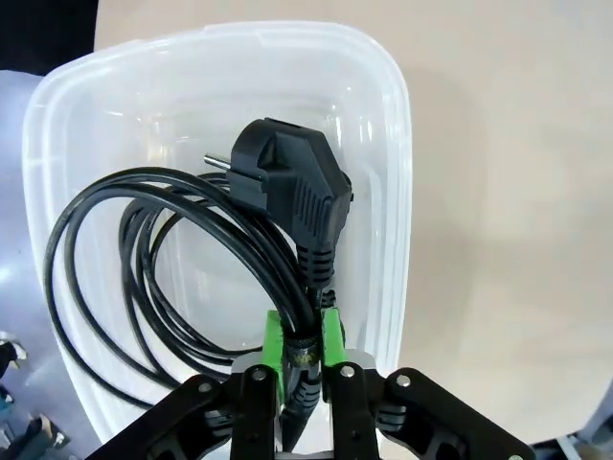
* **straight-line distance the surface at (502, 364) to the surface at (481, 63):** 28.0 cm
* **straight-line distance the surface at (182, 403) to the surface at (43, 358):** 221.1 cm
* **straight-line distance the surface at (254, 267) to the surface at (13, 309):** 217.0 cm
